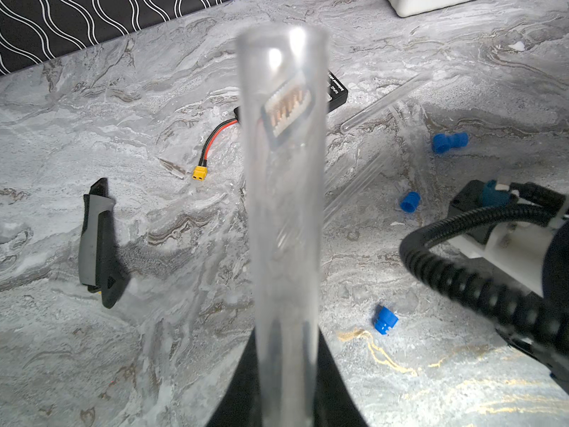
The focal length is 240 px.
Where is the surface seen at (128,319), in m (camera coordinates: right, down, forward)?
(-0.162, 0.103, 0.258)

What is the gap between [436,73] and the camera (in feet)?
1.082

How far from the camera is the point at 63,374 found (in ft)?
0.809

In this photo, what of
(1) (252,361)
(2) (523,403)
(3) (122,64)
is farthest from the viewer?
(3) (122,64)

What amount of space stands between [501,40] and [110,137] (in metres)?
0.592

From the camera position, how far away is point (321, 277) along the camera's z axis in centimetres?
25.3

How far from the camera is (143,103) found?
0.359 metres

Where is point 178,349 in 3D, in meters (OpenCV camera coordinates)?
(-0.104, 0.124, 0.244)

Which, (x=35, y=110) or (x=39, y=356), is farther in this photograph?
(x=35, y=110)

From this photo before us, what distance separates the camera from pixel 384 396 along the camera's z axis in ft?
0.708

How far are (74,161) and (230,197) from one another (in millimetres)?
232

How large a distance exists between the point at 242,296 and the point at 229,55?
0.348m

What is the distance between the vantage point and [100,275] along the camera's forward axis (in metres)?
0.251

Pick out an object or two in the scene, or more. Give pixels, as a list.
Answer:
- clear test tube (283, 185)

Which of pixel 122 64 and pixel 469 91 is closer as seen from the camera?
pixel 469 91

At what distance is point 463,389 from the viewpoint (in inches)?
8.35

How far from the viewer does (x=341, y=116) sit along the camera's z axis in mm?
320

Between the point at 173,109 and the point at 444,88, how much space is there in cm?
38.9
